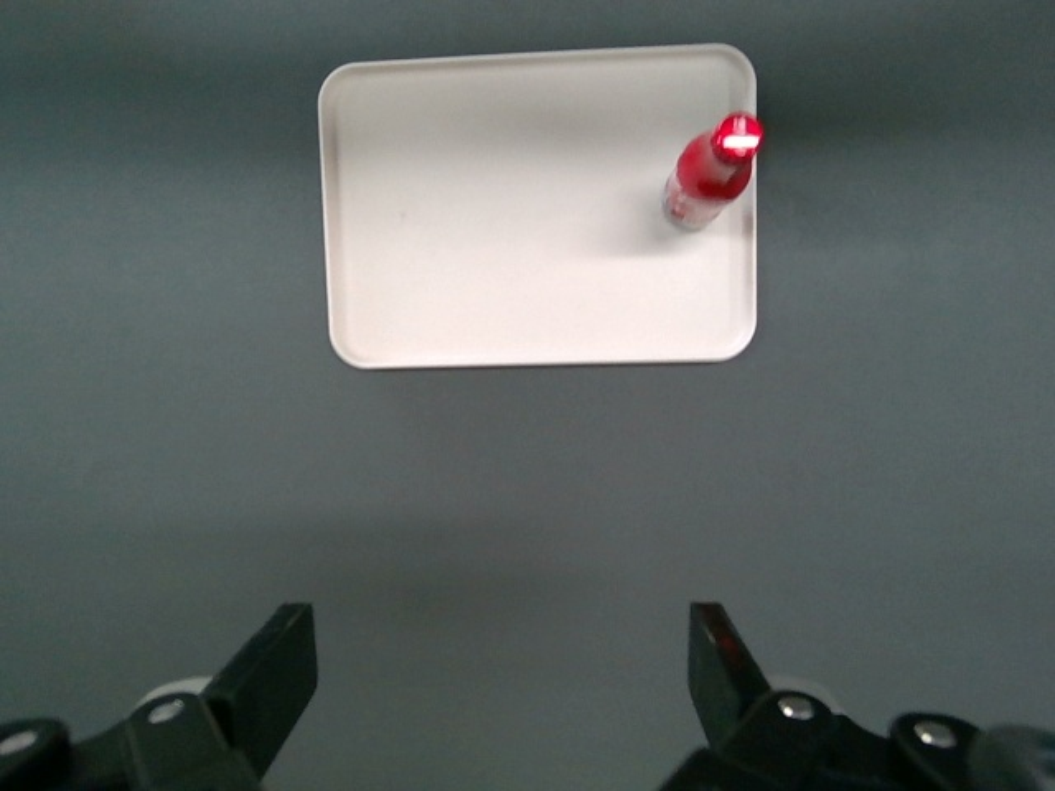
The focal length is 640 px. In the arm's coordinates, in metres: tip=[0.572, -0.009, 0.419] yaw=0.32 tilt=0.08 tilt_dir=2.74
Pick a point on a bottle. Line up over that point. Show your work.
Bottle: pixel (708, 172)
Going straight down, the gripper lands at: (555, 420)
Offset right in the image ≈ 0.107 m
Offset up in the image ≈ 0.176 m
Image right, in the arm's axes = (cos(yaw), sin(yaw)) = (cos(0.32), sin(0.32)) = (0.949, 0.315)
Image up, in the arm's axes = (-sin(yaw), cos(yaw)) = (-0.315, 0.949)
Move = offset right * image right + offset up * image up = 0.107 * (0.949, 0.315) + 0.176 * (-0.315, 0.949) = (0.046, 0.201) m
Goal = tip + move = (0.572, -0.009) + (0.046, 0.201) = (0.618, 0.192) m
Length of the move = sqrt(0.046^2 + 0.201^2) = 0.206 m
Lined up already (within 0.02 m)? 0.206 >= 0.02, so no
